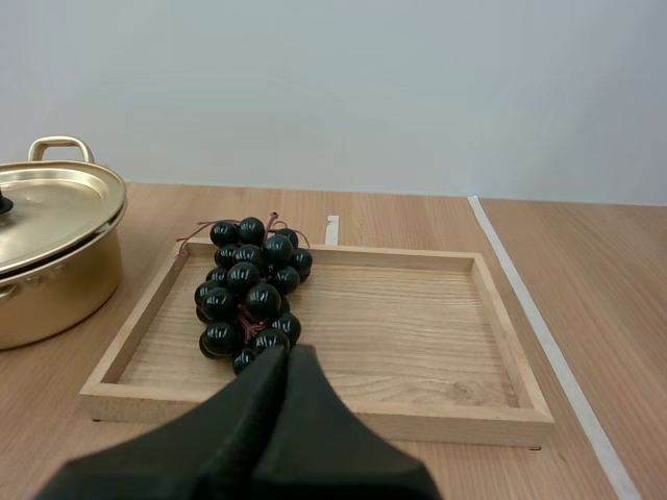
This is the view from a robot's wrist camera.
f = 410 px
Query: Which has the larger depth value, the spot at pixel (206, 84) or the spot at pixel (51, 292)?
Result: spot at pixel (206, 84)
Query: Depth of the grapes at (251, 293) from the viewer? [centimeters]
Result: 24.2
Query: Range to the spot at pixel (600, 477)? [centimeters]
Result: 21.7
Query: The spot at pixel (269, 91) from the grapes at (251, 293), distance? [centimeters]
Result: 26.2
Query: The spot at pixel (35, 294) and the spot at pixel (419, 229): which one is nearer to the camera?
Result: spot at pixel (35, 294)
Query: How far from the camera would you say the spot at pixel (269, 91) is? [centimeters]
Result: 41.8
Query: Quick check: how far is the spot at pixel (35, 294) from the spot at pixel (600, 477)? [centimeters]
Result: 34.9
